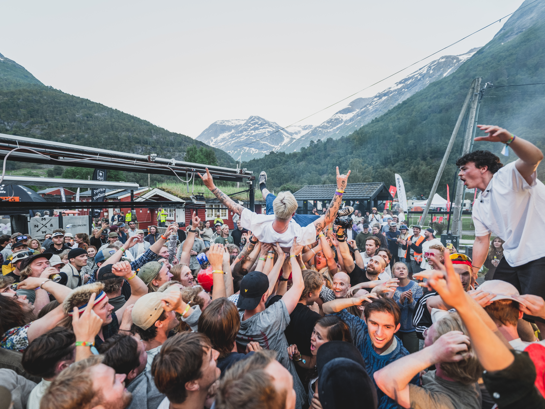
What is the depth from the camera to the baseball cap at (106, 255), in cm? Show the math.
Edge pixels: (95, 262), (115, 246)
True size across the line of sight ≈ 24.6 cm
Size in pixels = √((115 − 95)² + (262 − 246)²) = 26 px
Focal length ≈ 260 px
Depth = focal length × true size ÷ size in pixels = 260 × 24.6 ÷ 26 = 246.0 cm
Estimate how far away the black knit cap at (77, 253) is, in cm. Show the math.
Edge pixels: (67, 256), (86, 250)
True size across the line of sight ≈ 25.6 cm
Size in pixels = √((86 − 67)² + (256 − 250)²) = 20 px
Depth = focal length × true size ÷ size in pixels = 260 × 25.6 ÷ 20 = 332.8 cm
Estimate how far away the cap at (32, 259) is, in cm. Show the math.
Edge pixels: (20, 267), (52, 254)
True size across the line of sight ≈ 34.4 cm
Size in pixels = √((52 − 20)² + (267 − 254)²) = 35 px
Depth = focal length × true size ÷ size in pixels = 260 × 34.4 ÷ 35 = 255.5 cm
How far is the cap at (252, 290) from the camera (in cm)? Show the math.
Edge pixels: (256, 271), (249, 310)
True size across the line of sight ≈ 24.8 cm
Size in pixels = √((256 − 249)² + (310 − 271)²) = 40 px
Depth = focal length × true size ÷ size in pixels = 260 × 24.8 ÷ 40 = 161.2 cm
